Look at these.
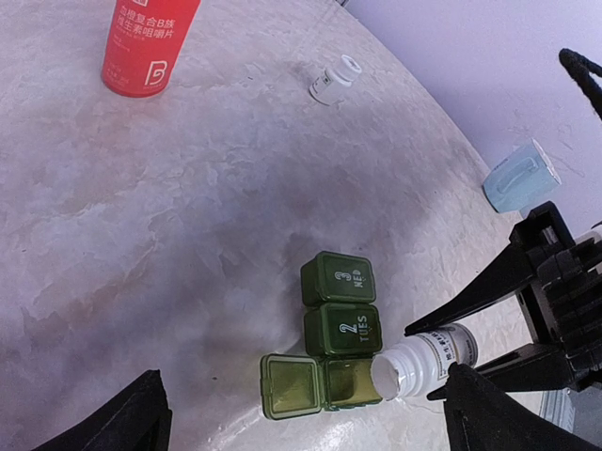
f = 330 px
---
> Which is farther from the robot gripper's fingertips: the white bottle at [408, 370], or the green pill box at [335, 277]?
green pill box
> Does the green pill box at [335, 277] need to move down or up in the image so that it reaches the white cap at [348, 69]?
up
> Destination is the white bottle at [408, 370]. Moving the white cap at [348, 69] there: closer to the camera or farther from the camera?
closer
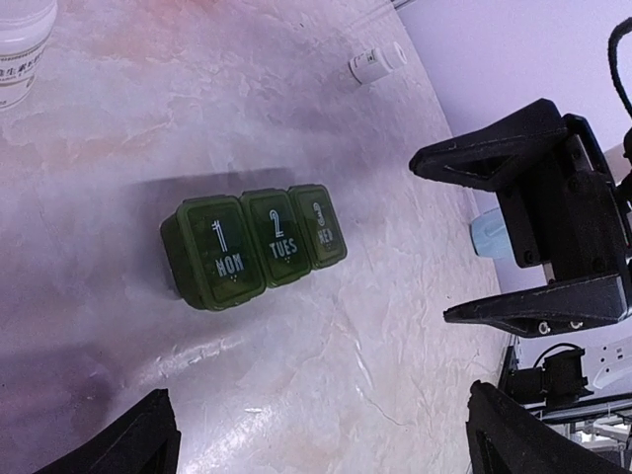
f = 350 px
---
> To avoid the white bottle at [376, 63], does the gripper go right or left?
left
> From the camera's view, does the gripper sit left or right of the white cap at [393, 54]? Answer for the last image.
left
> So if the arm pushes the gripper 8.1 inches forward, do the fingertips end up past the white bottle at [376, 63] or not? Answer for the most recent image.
no
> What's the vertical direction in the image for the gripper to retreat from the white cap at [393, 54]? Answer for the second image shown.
down
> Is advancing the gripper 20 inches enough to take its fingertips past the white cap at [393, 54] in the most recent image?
yes
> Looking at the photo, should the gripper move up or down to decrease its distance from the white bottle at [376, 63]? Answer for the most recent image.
up
